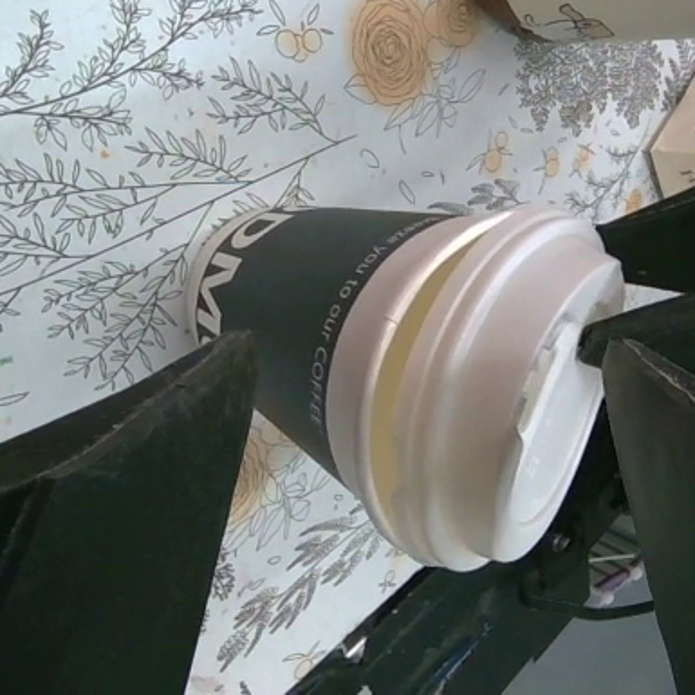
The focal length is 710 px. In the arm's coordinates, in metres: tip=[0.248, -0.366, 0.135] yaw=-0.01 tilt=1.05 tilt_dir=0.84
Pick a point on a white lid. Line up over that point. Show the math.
White lid: at (497, 392)
Spot straight below the gripper: (430, 353)
Offset right in the picture ≈ 0.003 m
Offset up in the picture ≈ -0.006 m
Picture right, in the arm's axes = (cos(yaw), sin(yaw)) = (cos(-0.01), sin(-0.01)) = (1.000, -0.010)
Picture up, in the arm's axes = (-sin(yaw), cos(yaw)) = (0.010, 1.000)
Move = offset right × picture right + offset up × picture up = 0.003 × (1.000, -0.010) + (-0.006) × (0.010, 1.000) = (0.003, -0.006) m
New position = tip + move = (0.248, -0.366) + (0.003, -0.006) = (0.251, -0.372) m
Distance to move = √(0.003² + (-0.006)²) = 0.007 m
Already lined up (within 0.02 m)? 0.007 < 0.02, so yes
